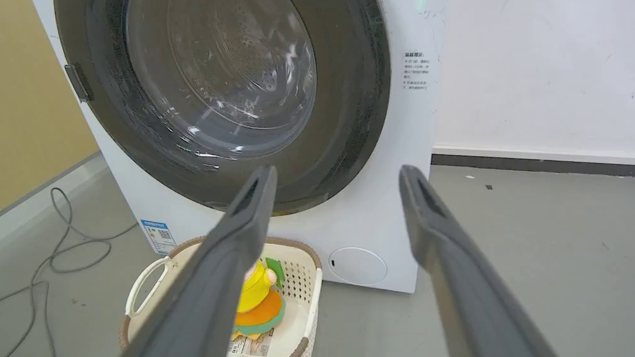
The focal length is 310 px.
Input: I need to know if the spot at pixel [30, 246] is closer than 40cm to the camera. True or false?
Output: false
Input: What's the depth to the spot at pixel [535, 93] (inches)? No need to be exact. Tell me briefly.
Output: The spot at pixel [535, 93] is at a depth of 32in.
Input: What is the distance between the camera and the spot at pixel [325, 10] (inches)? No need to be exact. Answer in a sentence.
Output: In this image, the depth of the spot at pixel [325, 10] is roughly 13in.
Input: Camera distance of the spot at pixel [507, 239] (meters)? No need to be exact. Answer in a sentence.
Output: Looking through the camera, the spot at pixel [507, 239] is about 0.75m away.
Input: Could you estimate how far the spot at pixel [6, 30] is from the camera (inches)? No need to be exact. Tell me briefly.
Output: The spot at pixel [6, 30] sits 34in from the camera.
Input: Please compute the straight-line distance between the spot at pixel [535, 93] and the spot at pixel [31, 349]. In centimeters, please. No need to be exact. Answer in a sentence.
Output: The direct distance between the spot at pixel [535, 93] and the spot at pixel [31, 349] works out to 134cm.
